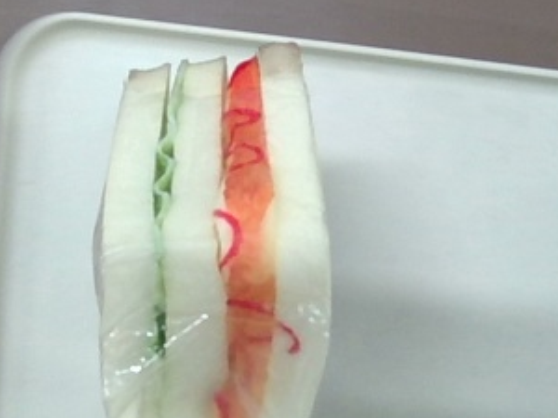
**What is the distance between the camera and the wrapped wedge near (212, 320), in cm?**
13.0 centimeters

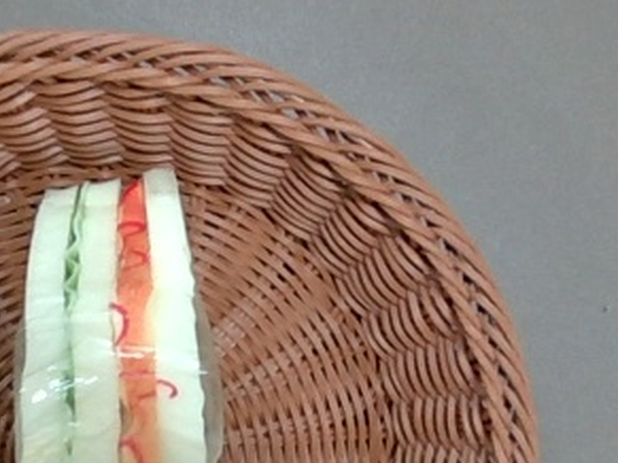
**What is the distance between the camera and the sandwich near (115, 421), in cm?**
20.3 centimeters

